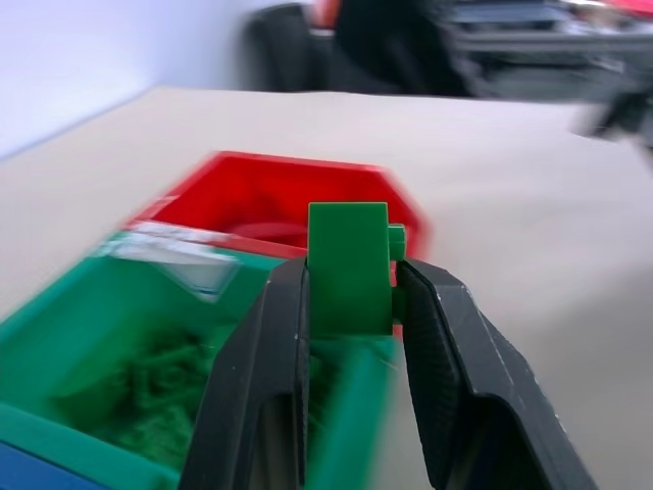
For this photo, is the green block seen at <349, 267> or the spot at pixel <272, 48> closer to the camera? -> green block seen at <349, 267>
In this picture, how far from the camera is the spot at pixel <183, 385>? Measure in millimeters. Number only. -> 219
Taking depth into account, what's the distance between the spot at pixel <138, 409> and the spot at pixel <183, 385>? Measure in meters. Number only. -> 0.025
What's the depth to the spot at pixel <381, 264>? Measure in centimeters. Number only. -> 9.2
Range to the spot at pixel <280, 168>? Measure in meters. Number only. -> 0.321
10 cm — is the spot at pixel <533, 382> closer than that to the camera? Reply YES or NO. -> YES
